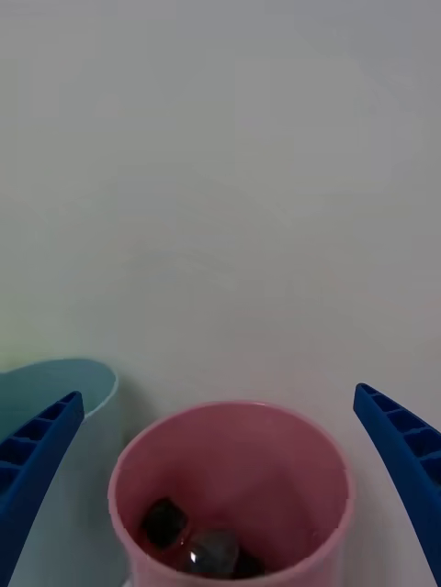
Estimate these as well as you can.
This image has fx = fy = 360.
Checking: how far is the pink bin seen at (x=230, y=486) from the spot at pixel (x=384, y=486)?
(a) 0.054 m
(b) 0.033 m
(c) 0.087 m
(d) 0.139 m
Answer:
(d)
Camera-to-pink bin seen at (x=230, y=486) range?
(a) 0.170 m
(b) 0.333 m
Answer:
(b)
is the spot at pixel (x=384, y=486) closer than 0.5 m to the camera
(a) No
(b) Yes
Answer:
(b)
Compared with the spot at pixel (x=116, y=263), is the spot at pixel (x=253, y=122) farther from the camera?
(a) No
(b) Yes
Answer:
(a)
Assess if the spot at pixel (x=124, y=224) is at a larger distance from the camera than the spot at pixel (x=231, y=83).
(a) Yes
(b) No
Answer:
(a)
